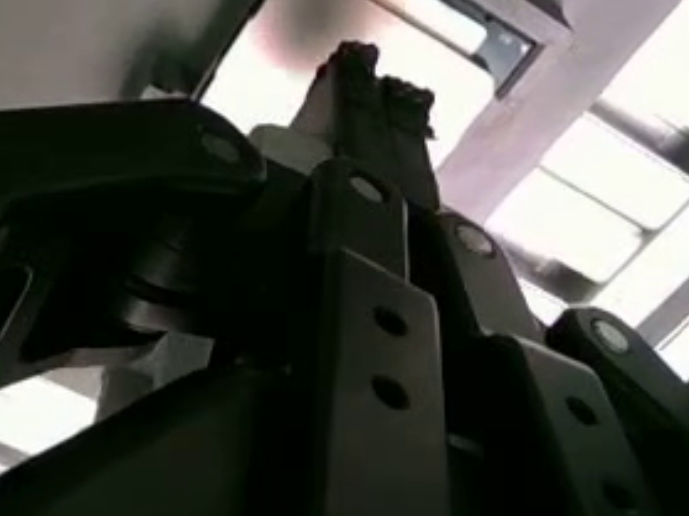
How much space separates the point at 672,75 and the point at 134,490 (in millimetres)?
155

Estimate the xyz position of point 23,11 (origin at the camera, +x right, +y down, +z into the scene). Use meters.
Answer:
(-0.059, -0.045, 0.173)

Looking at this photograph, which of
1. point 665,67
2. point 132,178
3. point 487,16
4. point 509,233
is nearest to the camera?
point 132,178

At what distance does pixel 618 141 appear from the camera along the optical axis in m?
0.203

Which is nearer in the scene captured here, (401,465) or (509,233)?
(401,465)

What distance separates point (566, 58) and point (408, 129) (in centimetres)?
4.6

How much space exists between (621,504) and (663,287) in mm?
148

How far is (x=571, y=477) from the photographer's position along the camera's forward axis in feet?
0.280

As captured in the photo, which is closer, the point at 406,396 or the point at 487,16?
the point at 406,396

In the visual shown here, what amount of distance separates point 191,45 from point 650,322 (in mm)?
125

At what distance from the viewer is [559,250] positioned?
220mm

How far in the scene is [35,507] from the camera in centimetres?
6.7

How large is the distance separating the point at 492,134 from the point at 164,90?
6.4cm

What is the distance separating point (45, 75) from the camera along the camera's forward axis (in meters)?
0.181

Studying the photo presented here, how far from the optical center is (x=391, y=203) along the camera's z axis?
0.399 feet

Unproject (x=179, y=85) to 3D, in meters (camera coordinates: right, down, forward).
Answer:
(-0.031, -0.033, 0.183)

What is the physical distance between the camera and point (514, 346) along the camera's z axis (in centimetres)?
10.3

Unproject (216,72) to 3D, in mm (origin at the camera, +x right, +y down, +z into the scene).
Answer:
(-22, -32, 167)

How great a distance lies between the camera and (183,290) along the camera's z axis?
110mm

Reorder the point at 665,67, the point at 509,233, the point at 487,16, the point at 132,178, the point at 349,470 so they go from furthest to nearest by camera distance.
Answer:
the point at 509,233
the point at 665,67
the point at 487,16
the point at 132,178
the point at 349,470

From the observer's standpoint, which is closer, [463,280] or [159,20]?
[463,280]

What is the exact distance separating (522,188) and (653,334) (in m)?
0.053

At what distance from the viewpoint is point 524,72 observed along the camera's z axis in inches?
6.72
